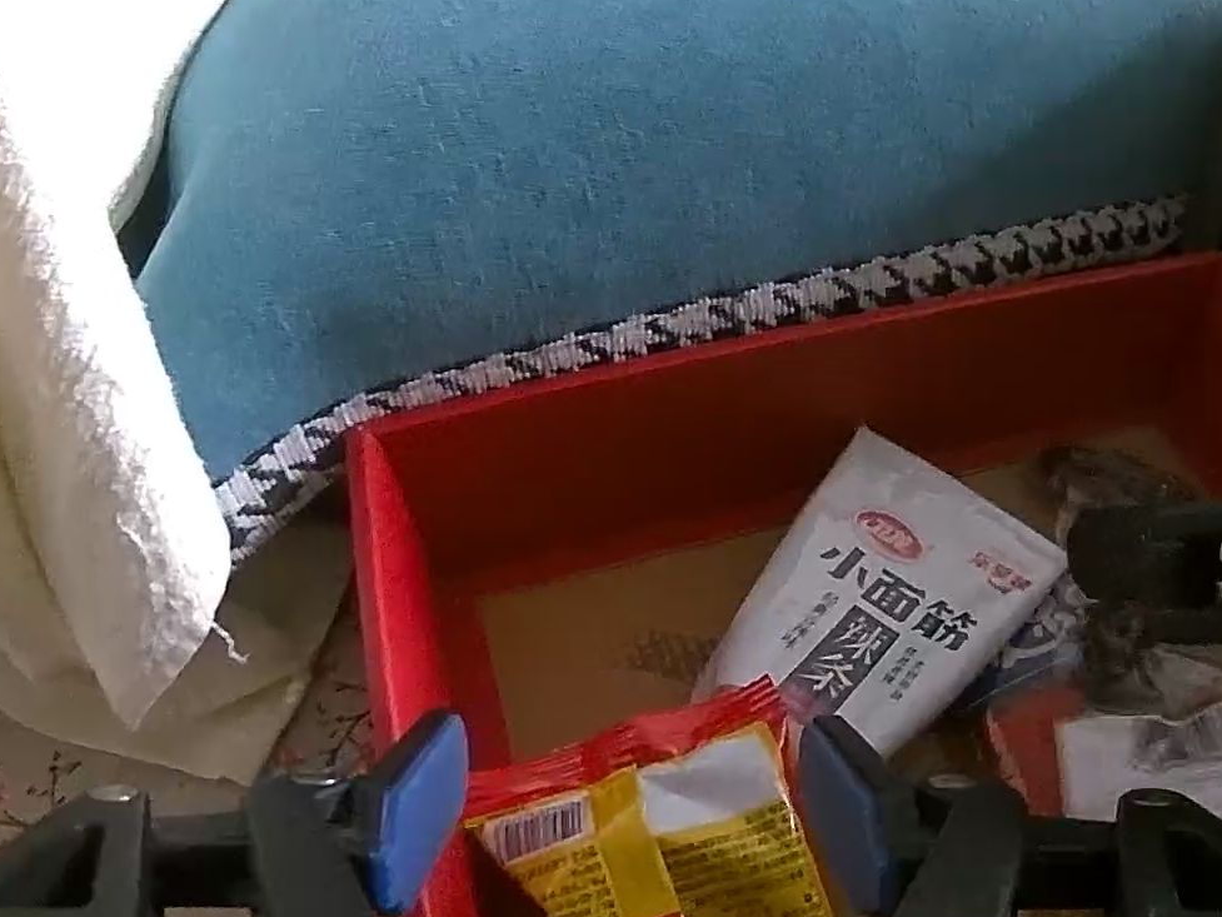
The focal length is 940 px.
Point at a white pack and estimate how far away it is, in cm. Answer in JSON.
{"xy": [876, 599], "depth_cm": 23.5}
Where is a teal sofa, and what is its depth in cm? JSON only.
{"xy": [688, 123], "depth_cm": 20.8}
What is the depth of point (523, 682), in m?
0.26
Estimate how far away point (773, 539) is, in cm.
28.2
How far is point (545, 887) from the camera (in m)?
0.19
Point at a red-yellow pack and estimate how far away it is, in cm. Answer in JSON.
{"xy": [688, 850], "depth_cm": 18.7}
